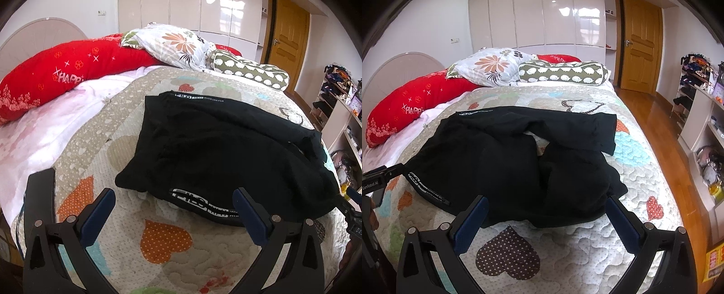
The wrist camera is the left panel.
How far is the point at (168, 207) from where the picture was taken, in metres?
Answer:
Roughly 0.171 m.
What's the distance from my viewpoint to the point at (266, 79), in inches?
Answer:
That's 19.5 in.
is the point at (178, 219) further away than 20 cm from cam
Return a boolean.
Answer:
False
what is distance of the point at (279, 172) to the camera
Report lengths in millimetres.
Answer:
Roughly 186 mm from the viewpoint.
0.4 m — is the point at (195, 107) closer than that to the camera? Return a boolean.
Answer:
True
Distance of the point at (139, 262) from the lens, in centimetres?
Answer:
Its depth is about 11.8 cm.
